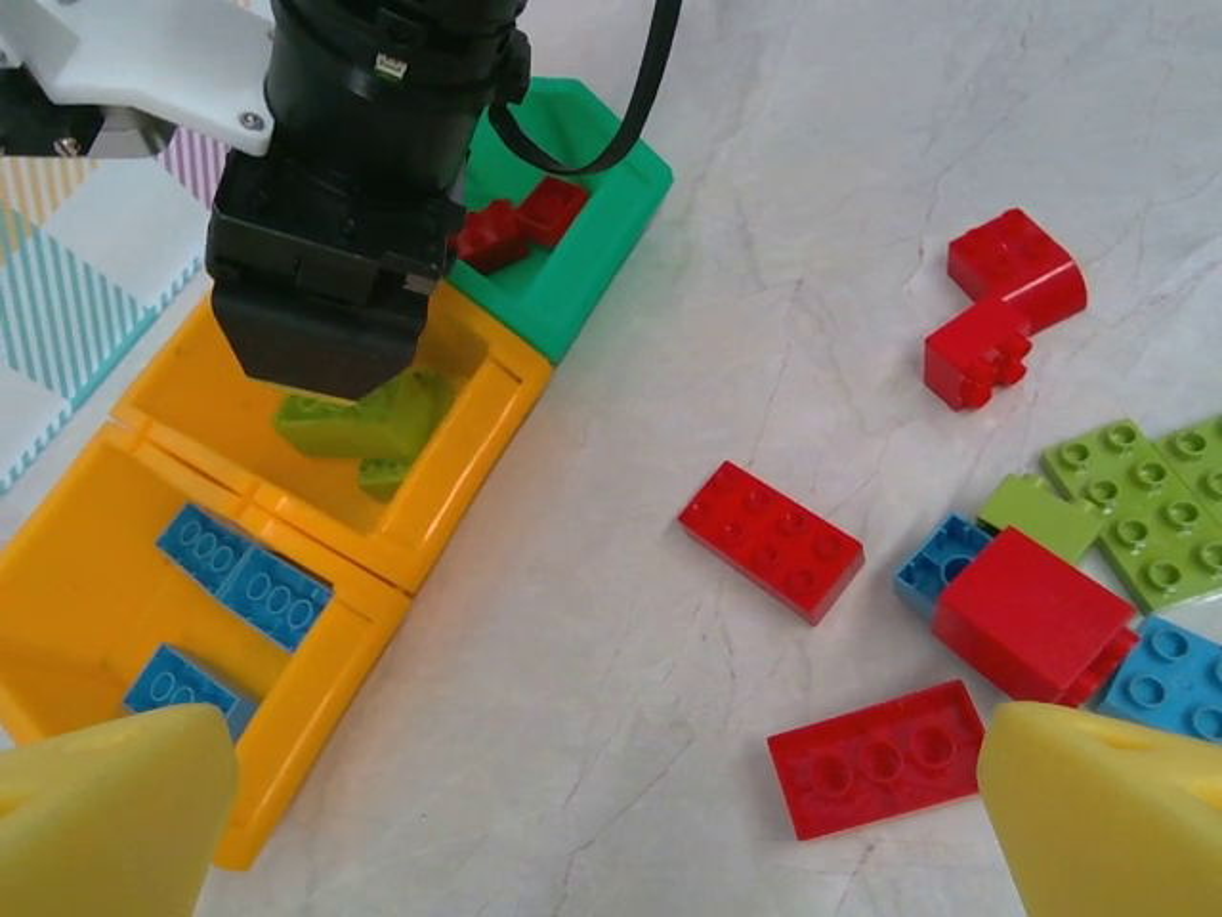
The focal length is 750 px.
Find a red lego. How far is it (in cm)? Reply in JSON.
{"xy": [795, 554], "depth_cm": 27.3}
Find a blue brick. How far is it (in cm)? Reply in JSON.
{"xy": [961, 539], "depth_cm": 25.6}
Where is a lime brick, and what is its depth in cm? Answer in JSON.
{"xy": [1024, 501], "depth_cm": 24.1}
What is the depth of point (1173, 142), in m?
0.318
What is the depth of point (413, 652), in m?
0.332
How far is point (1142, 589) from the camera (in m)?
0.237
